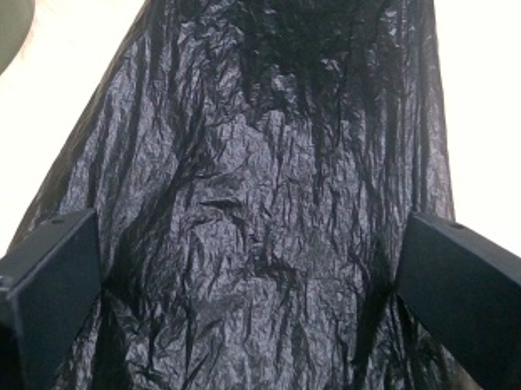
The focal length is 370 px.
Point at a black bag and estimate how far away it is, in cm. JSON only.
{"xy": [252, 210], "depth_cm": 9.7}
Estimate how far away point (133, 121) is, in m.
0.112
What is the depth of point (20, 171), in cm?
11.9
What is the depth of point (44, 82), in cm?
13.9
